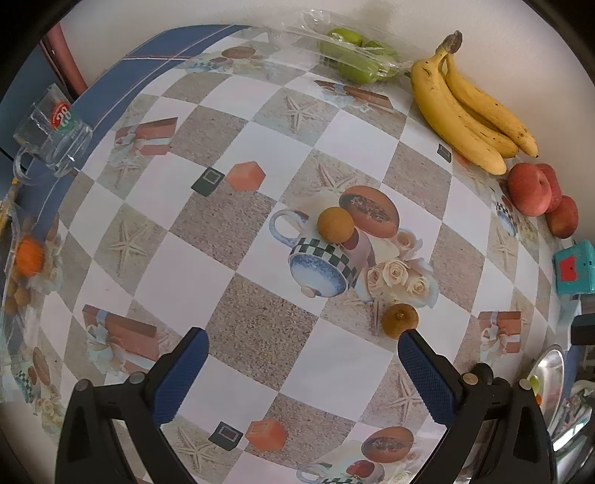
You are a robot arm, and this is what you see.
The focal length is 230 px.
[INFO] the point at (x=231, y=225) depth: 0.165 m
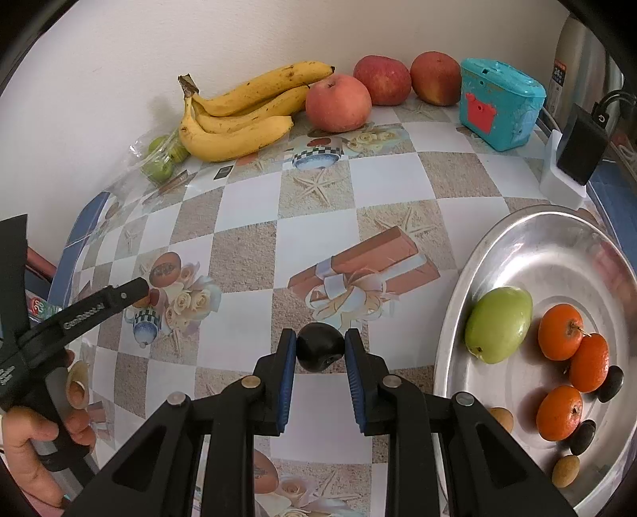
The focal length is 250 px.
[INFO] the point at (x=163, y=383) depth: 0.169 m
